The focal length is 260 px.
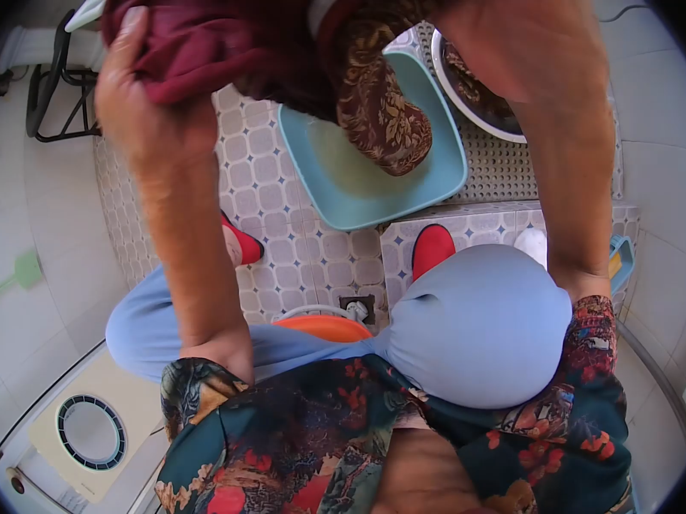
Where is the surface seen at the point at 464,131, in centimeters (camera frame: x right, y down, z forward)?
(28.4, -29.3, 51.5)

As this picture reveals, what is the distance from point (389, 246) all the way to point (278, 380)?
0.370m

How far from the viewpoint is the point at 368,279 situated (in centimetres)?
68.9

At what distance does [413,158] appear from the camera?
17.37 inches

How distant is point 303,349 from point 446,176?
42.1 centimetres

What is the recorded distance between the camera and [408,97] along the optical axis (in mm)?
488

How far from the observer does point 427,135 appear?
1.403 feet

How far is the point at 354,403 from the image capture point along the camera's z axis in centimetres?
22.9

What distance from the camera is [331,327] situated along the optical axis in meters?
0.530

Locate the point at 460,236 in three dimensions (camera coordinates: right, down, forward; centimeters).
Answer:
(24.1, -4.4, 50.1)

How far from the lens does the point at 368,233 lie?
650 mm

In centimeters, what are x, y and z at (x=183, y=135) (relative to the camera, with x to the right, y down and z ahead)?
(-8.8, -6.8, 11.6)

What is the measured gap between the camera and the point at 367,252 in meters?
0.665

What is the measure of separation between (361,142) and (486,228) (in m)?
0.385

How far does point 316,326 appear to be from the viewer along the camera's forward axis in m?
0.529

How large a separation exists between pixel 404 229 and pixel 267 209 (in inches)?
14.20
